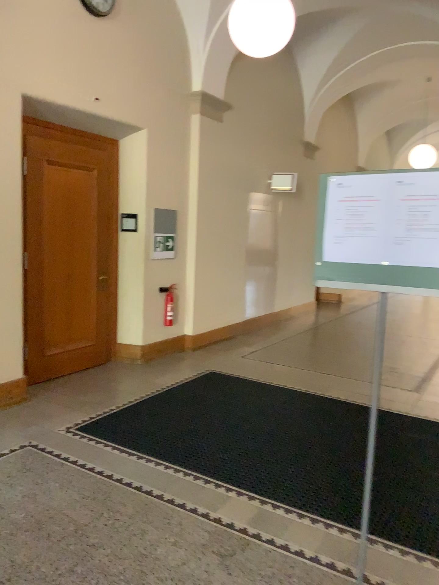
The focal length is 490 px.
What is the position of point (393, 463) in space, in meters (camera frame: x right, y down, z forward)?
(1.24, 1.26, 3.47)

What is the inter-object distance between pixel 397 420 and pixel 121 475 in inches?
99.3

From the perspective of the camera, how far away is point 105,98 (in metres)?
4.75

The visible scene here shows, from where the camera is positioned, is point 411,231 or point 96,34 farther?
point 96,34

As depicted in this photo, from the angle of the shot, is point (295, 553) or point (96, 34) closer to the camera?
point (295, 553)

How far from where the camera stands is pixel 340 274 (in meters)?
1.68

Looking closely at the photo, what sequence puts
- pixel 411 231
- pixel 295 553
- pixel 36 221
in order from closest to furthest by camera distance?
1. pixel 411 231
2. pixel 295 553
3. pixel 36 221

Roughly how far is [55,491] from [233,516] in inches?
42.4

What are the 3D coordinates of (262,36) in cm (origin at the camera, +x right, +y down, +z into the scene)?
(32, -182, 356)

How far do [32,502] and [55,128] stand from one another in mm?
3374

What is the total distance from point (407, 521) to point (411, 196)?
2.09 meters

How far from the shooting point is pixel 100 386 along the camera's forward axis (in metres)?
4.86

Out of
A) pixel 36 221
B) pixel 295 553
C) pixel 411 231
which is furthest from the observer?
pixel 36 221

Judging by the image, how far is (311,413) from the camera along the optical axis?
4344mm

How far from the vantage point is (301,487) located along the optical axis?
3.10 meters

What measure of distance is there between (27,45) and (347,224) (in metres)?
3.56

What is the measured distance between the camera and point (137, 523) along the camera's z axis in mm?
2652

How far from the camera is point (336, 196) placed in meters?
1.68

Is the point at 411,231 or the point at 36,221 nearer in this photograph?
the point at 411,231

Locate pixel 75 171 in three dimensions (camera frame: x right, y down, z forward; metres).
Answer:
(-1.46, -1.17, 4.98)

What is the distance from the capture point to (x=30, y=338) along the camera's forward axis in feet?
14.8

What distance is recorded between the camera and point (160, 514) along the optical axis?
9.00ft

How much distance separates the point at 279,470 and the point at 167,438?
90 cm
